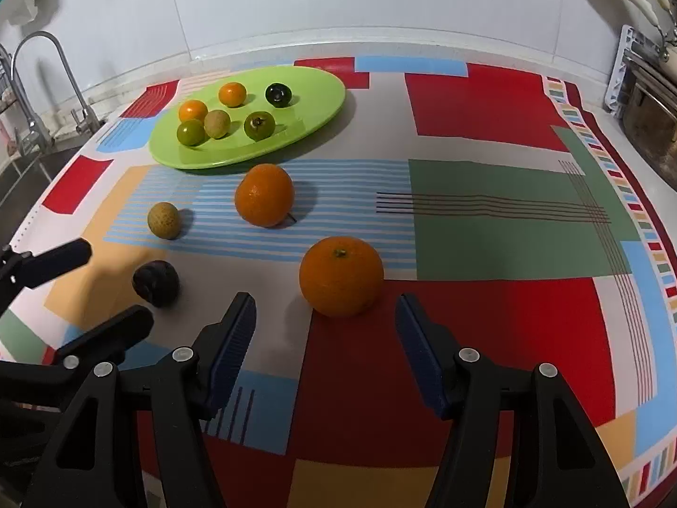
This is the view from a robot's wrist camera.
### After a horizontal flip of the image, would the orange fruit seen at <340, 270> sit on the right side of the small yellow fruit seen at <165, 223>?
No

### If the small yellow fruit seen at <165, 223>'s image x-coordinate (increasing rightward) were mistakenly reported using the orange fruit seen at <340, 270>'s, would the value be too small or too large?
Too large

